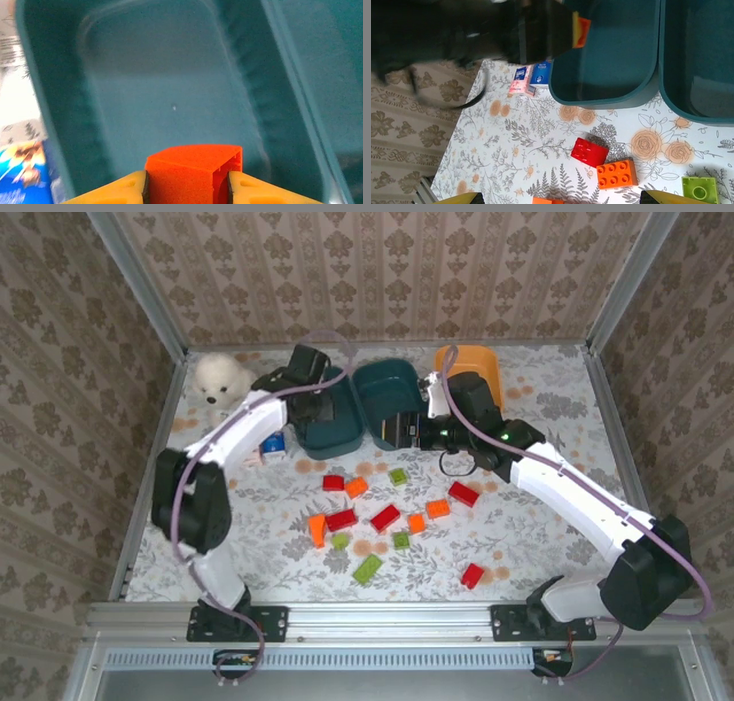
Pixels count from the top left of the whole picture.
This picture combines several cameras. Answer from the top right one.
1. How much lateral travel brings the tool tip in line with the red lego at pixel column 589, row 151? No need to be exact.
right by 4 cm
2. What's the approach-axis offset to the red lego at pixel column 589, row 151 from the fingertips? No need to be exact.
~22 cm
